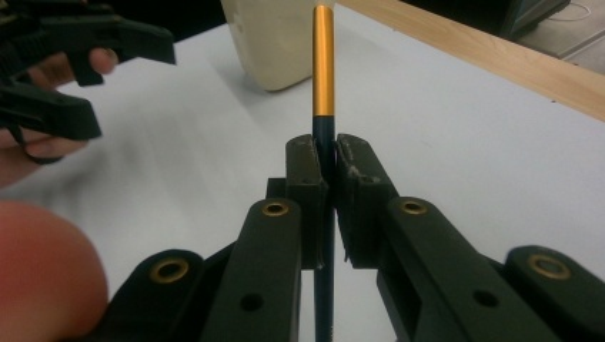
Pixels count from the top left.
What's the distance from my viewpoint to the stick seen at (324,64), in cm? 11.0 centimetres
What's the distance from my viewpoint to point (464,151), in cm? 25.2 centimetres
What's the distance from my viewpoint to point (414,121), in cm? 28.3 centimetres
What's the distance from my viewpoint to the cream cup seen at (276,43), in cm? 29.2 centimetres
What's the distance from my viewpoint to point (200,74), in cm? 38.4 centimetres
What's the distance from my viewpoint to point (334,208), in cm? 10.3 centimetres
